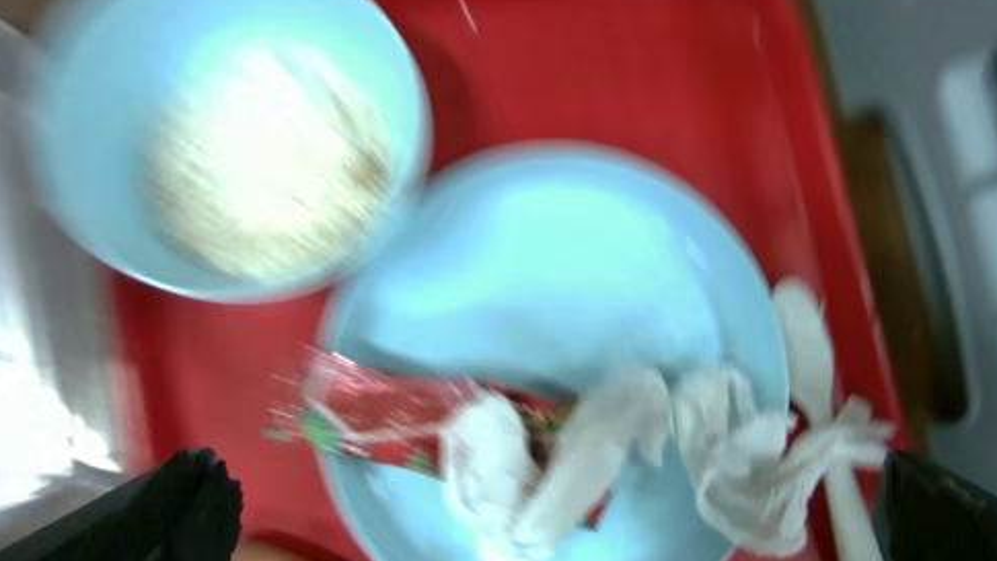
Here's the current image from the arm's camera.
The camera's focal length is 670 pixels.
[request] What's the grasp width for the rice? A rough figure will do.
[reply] About 0.08 metres.
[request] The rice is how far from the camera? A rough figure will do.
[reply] About 0.25 metres.
